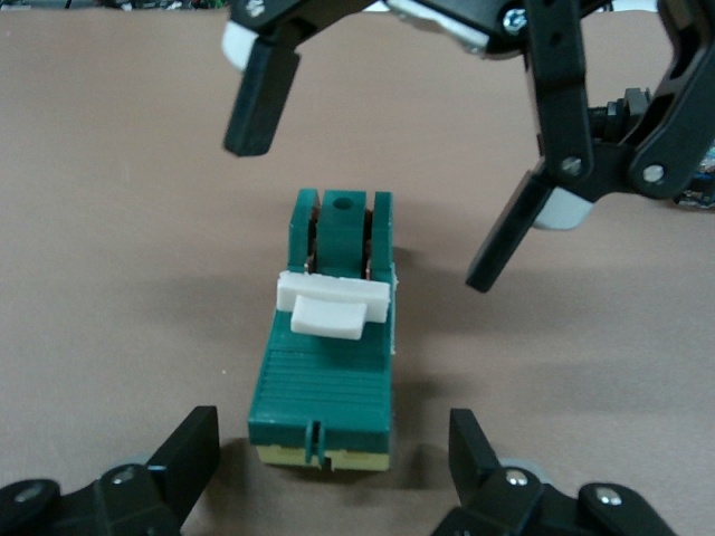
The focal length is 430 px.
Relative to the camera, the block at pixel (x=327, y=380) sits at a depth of 13.8 centimeters.
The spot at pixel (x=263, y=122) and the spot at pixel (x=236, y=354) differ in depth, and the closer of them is the spot at pixel (x=263, y=122).
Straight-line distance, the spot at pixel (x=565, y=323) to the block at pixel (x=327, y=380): 12.0 centimeters.
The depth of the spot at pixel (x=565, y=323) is 19.6 centimeters.
